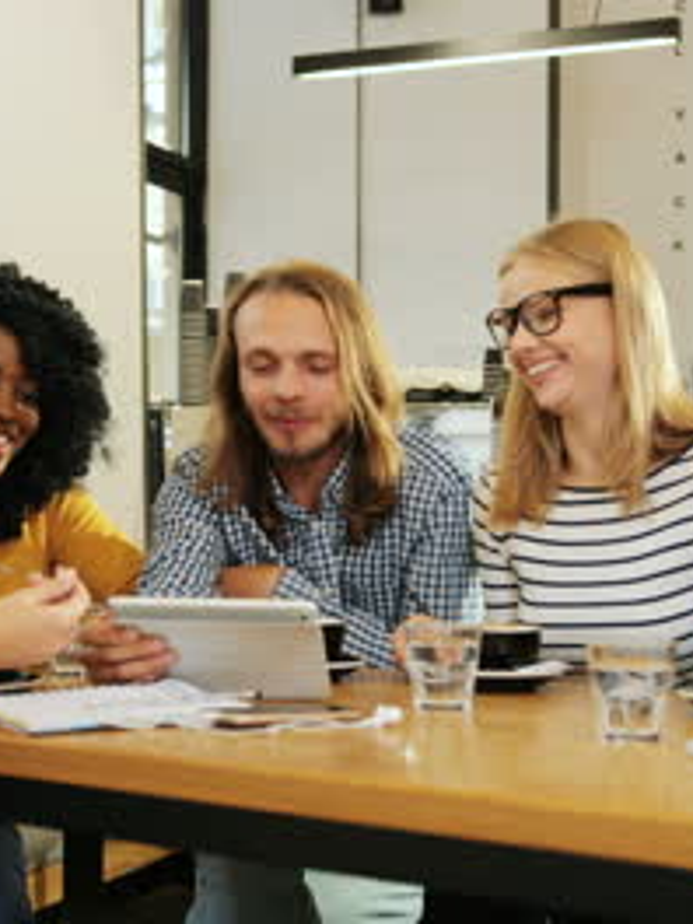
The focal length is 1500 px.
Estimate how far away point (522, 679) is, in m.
1.574
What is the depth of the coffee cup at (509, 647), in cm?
160.5
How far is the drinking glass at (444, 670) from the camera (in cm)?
142.2
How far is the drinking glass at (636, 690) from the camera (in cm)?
124.2
